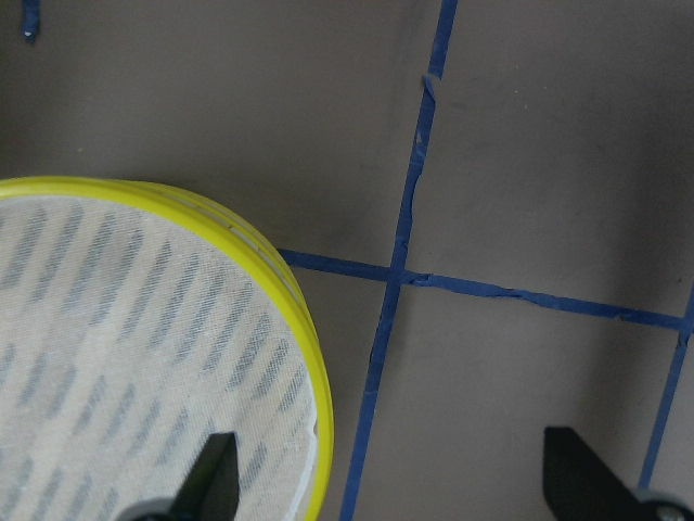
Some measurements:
Who's farther from the camera here, the point at <233, 46> or the point at <181, 314>? Reply in plain English.
The point at <233, 46> is more distant.
How far away from the viewer does the point at <360, 164> sit? Give it in cm. Reply in plain English.
That's 32.7 centimetres.
i need the depth for the point at <299, 240>
Give it in cm. Reply in plain English.
32.9 centimetres, roughly.
Report the point-to-point distance between the point at <233, 46> and the point at <299, 240>. Give it in cm. Reply in plain English.
Estimated: 12.5 centimetres.
What's the range from the camera to the point at <395, 427>? Give it in cm. Reply in plain English.
35.9 centimetres, roughly.
What is the direct line distance between the point at <181, 314> and the point at <395, 427>? Give it in cm. Reply in plain English.
About 18.8 centimetres apart.
